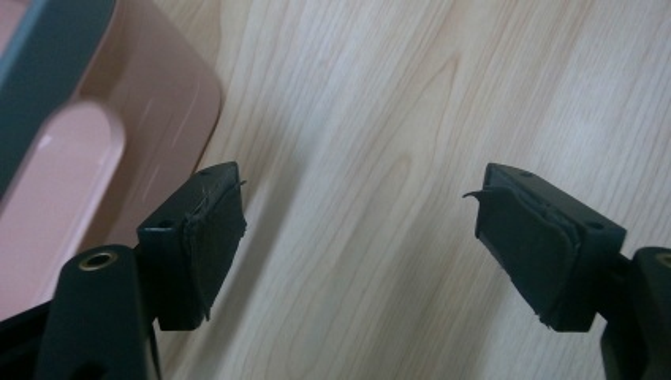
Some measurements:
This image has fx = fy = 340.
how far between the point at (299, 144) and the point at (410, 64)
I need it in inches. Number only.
2.4

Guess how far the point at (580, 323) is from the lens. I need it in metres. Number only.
0.075

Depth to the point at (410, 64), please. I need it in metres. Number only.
0.155

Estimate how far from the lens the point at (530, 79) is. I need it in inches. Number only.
5.6

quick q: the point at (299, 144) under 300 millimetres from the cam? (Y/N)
Y

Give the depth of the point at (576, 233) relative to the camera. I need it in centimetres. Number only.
6.9

